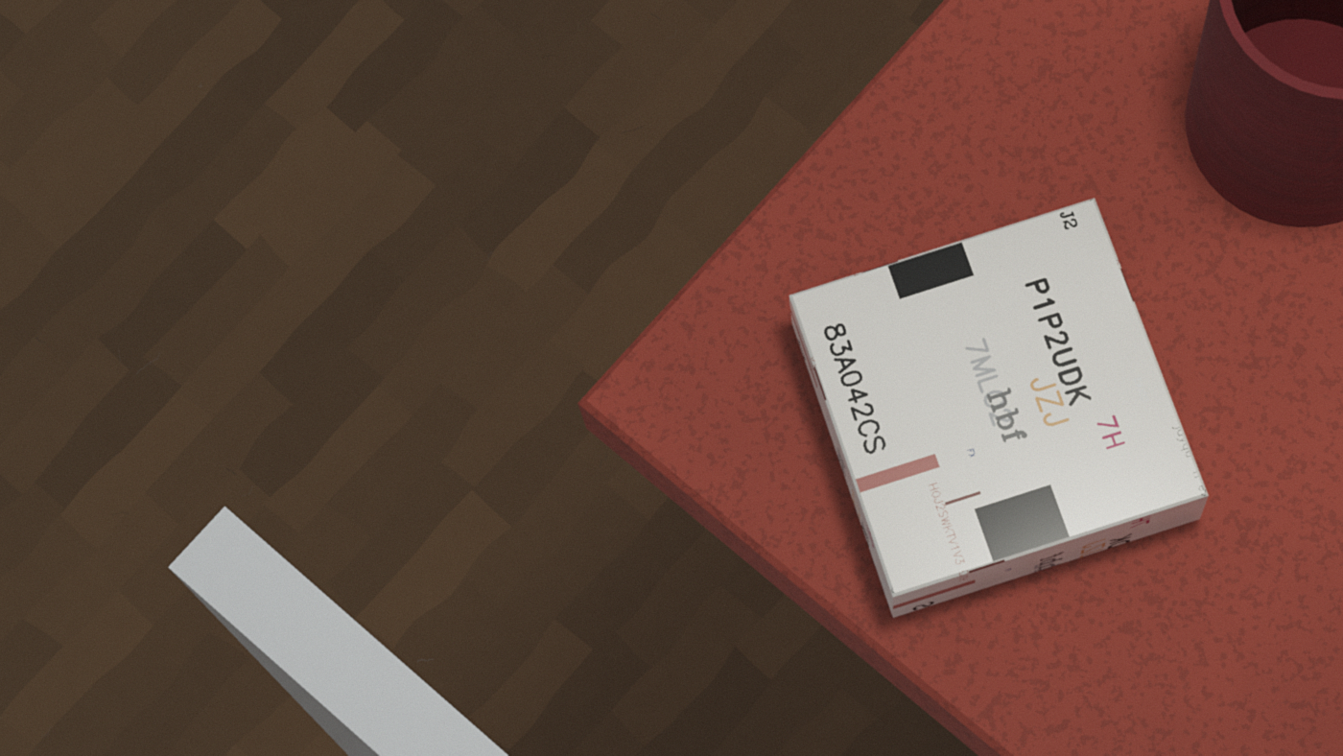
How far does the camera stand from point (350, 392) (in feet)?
5.214

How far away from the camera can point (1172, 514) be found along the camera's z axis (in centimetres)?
84.3

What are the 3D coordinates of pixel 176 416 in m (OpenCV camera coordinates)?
(-0.260, 0.020, 1.592)

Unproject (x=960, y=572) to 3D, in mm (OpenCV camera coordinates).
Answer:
(79, 53, 832)

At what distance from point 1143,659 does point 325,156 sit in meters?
0.867

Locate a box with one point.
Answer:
(996,407)

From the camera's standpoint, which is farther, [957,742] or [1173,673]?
[957,742]

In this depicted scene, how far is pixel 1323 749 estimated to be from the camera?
2.746 ft

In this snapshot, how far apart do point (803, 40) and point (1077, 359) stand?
0.803 m

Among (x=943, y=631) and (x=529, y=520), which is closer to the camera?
(x=943, y=631)

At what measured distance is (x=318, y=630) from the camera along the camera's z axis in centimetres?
72.9

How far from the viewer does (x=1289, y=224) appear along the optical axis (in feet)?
2.894

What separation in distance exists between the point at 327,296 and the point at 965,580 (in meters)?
0.816

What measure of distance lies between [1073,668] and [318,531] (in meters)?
0.777

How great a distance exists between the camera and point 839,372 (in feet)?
2.794

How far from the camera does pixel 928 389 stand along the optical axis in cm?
84.8

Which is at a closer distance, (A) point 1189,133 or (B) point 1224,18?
(B) point 1224,18

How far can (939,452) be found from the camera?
33.18 inches
